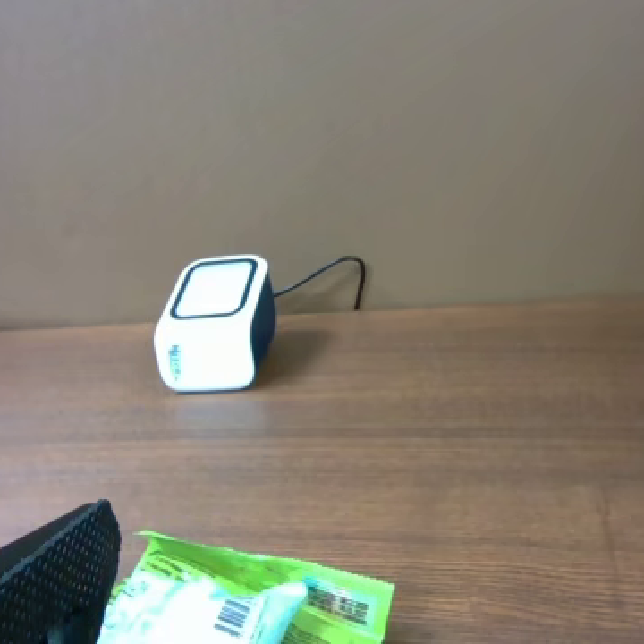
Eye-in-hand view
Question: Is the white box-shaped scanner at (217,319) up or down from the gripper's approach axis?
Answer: To aim directly at the white box-shaped scanner at (217,319), the end effector must shift, in its own frame, down.

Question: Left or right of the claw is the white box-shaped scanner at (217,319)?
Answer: The white box-shaped scanner at (217,319) is positioned to the gripper's left.

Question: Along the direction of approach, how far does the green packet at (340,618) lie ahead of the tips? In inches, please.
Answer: Along the tool axis, the green packet at (340,618) sits beyond the tool tip by 4.4 in.

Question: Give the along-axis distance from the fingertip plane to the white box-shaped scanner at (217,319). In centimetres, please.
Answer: Along where the gripper points, the separation between its tips and the white box-shaped scanner at (217,319) is 38.6 cm.

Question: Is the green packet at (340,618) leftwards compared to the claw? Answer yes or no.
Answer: yes

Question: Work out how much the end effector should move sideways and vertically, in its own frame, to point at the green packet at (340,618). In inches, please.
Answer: The alignment correction needed for the green packet at (340,618) in the tool frame is 1.0 in to the left and 6.4 in down.

